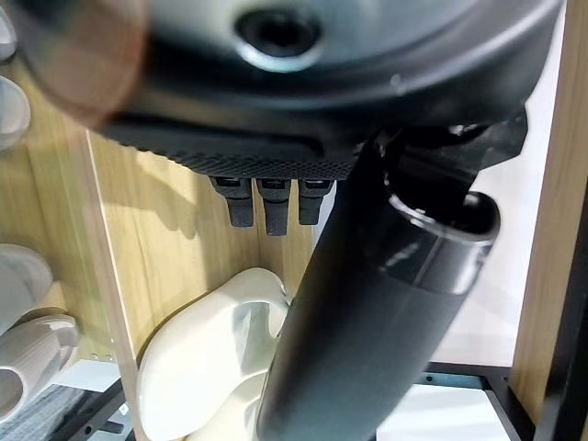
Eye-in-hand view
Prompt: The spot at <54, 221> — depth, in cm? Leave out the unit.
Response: 39.3

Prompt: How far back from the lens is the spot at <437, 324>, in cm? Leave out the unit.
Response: 6.2

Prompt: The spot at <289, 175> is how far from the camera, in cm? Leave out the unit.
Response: 8.9

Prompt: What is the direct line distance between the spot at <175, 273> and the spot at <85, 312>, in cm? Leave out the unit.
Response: 33.7

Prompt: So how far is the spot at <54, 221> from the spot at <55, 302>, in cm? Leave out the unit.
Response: 11.5

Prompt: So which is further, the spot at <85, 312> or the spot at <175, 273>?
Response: spot at <85, 312>

